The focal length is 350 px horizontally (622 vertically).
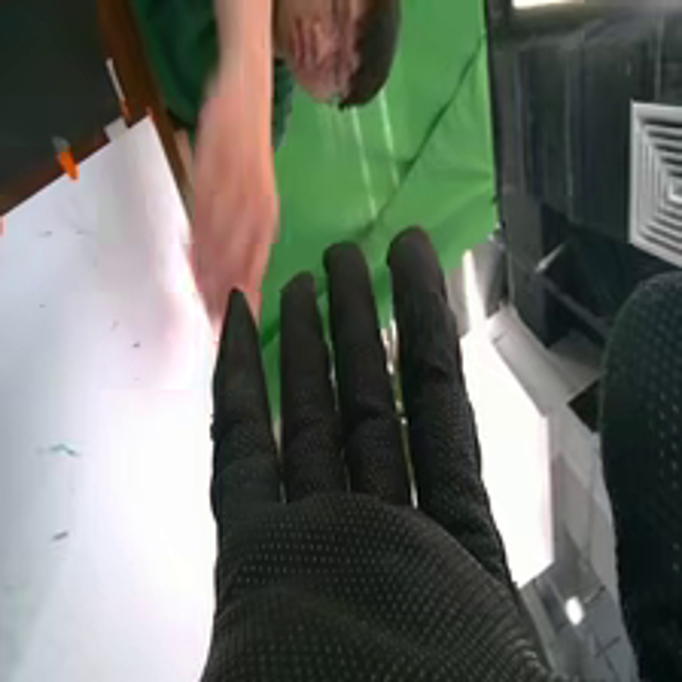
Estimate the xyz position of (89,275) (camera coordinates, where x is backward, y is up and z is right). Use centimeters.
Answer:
(-24.7, 2.6, -18.4)

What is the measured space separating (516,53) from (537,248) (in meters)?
1.210

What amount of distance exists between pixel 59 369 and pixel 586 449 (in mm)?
3764

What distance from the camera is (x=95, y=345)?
0.236 metres

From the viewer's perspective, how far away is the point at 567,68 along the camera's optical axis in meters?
2.606

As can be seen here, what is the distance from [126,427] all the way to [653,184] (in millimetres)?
2801

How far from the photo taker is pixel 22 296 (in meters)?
0.189

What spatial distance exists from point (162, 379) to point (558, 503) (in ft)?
13.473

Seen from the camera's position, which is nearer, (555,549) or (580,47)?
(580,47)

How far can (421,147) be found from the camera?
5.519 feet

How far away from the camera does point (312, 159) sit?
5.075ft

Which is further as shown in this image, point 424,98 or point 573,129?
point 573,129

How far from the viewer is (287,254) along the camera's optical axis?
1632mm

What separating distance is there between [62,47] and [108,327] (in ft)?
0.464

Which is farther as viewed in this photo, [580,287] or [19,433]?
[580,287]

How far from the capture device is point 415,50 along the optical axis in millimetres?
1558

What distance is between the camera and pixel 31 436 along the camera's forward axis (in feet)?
0.577

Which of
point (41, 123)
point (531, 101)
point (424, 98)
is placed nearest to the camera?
point (41, 123)

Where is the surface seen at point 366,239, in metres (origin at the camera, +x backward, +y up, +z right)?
(-1.719, 0.280, 0.111)

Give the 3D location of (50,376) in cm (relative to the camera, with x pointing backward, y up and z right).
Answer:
(-19.4, -1.2, -16.8)

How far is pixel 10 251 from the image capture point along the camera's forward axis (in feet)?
0.619

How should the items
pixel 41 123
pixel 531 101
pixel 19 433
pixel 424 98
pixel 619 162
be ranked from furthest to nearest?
pixel 531 101
pixel 619 162
pixel 424 98
pixel 41 123
pixel 19 433

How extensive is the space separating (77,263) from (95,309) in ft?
0.067
